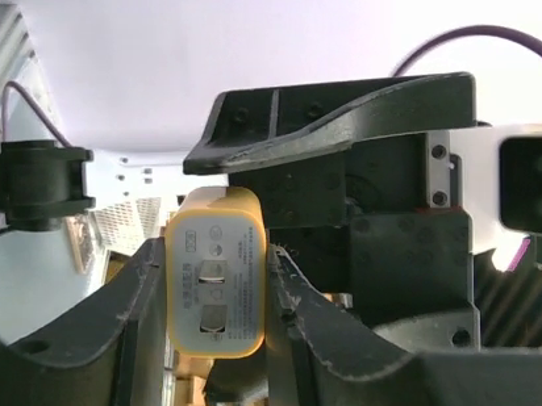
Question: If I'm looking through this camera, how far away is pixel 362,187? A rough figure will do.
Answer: approx. 236 mm

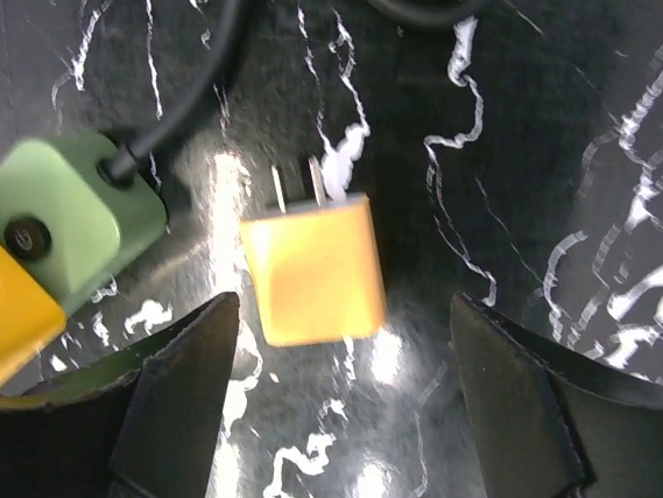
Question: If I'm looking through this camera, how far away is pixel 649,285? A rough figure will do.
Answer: approx. 154 mm

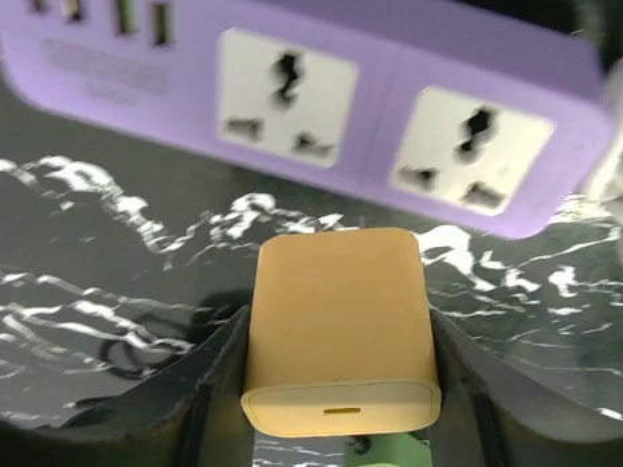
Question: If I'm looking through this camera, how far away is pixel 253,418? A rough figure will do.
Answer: approx. 120 mm

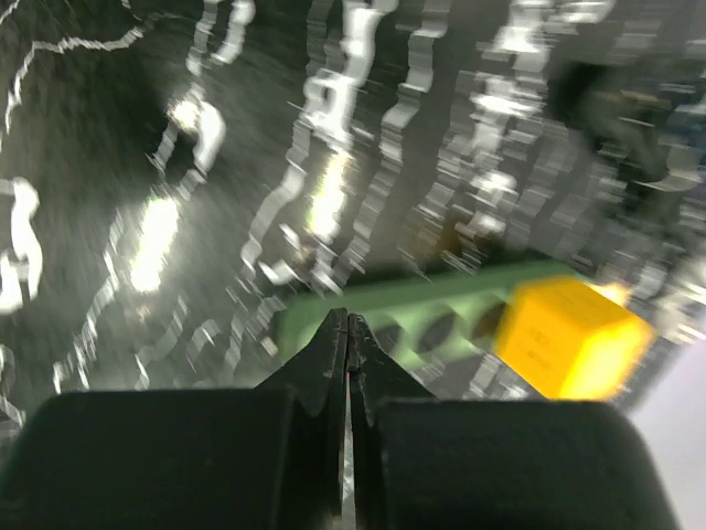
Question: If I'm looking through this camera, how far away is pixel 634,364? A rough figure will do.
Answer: approx. 583 mm

